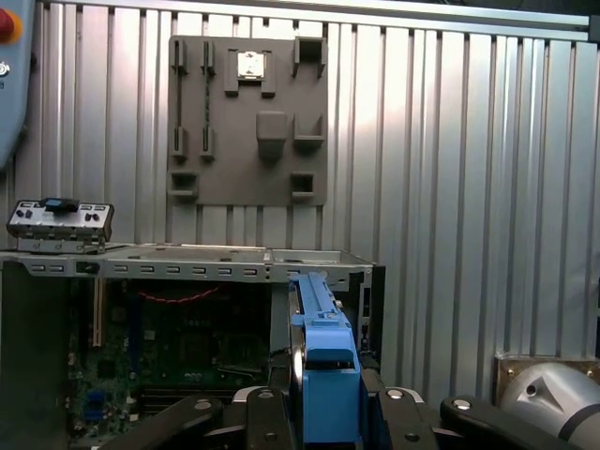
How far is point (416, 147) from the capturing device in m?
0.510

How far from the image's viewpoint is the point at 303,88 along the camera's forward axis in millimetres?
489

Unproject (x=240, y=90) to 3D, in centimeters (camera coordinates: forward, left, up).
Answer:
(48.1, 7.7, 18.1)

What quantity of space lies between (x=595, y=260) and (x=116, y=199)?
26.65 inches

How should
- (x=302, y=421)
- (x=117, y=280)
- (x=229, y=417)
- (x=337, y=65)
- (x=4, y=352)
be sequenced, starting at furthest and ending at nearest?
1. (x=337, y=65)
2. (x=117, y=280)
3. (x=4, y=352)
4. (x=302, y=421)
5. (x=229, y=417)

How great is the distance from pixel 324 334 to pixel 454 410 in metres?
0.050

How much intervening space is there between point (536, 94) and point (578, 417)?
0.424m

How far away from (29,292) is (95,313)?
3.38 inches

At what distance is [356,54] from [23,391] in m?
0.559

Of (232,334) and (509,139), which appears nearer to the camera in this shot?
(232,334)

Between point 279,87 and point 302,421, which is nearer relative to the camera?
point 302,421

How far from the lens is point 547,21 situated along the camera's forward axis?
516 millimetres

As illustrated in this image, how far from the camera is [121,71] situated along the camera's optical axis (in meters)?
0.477

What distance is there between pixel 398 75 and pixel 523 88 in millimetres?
182

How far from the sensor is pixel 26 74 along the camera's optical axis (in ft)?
1.450

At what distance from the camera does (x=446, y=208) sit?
51.5 centimetres

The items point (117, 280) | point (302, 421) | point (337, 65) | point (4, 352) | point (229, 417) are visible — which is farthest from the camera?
point (337, 65)

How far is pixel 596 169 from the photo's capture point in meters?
0.530

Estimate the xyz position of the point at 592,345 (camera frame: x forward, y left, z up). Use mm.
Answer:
(536, -427, -169)

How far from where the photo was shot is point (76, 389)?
0.466 metres

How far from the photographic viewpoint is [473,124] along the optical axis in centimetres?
51.5

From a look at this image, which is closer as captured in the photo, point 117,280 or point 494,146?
point 117,280

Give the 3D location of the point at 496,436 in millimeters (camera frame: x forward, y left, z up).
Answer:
(95, -51, -53)
